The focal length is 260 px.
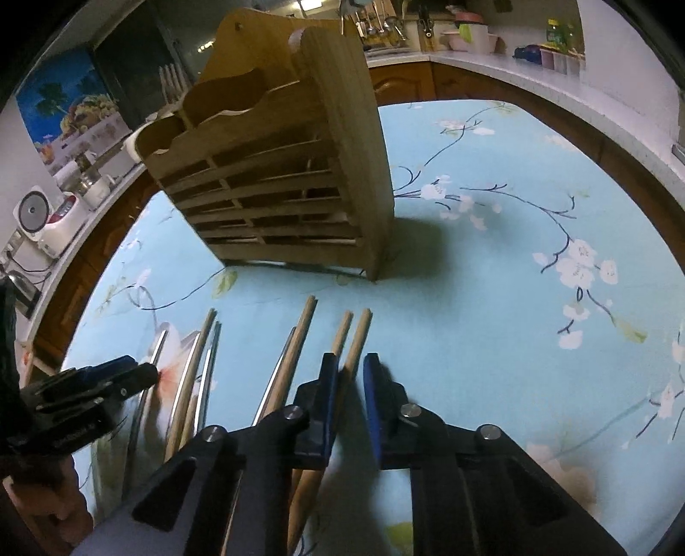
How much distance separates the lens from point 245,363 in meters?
0.15

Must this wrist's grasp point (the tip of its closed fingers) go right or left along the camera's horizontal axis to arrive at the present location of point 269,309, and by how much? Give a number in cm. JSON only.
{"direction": "left", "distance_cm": 5.2}

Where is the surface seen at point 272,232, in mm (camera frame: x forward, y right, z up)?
(154, -46, 37)

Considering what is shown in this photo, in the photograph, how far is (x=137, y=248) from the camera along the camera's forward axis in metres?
0.32

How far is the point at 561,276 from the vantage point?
0.12 metres

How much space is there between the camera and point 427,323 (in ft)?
0.43

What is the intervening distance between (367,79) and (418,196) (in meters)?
0.11

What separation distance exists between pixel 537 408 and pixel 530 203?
0.15 metres

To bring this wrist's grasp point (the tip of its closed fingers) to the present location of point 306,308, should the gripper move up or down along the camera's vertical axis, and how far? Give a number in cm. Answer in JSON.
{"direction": "up", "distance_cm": 2.7}

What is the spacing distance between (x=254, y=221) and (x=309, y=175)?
0.189ft

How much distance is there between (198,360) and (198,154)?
131mm

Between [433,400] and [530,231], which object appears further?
[530,231]

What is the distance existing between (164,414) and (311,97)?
204mm

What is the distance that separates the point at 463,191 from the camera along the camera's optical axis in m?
0.18

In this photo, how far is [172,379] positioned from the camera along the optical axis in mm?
153

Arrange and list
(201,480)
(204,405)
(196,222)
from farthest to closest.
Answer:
(196,222)
(204,405)
(201,480)

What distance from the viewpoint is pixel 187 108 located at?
0.09 m

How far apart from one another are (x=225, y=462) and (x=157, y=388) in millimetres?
150

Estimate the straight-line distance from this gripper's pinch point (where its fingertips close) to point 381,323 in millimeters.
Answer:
28

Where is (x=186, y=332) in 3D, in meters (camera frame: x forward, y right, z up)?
(0.177, -0.126, -0.030)

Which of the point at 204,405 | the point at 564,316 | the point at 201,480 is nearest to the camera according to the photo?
the point at 201,480

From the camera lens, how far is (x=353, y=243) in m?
0.14

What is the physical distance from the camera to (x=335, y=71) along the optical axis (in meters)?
0.08

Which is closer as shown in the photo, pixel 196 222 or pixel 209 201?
pixel 209 201

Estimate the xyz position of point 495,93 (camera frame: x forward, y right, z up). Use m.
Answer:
(0.423, 0.359, 0.486)

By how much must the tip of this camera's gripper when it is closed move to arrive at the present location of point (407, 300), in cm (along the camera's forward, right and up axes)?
(1.4, 3.1, 3.2)

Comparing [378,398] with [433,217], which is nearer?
[378,398]
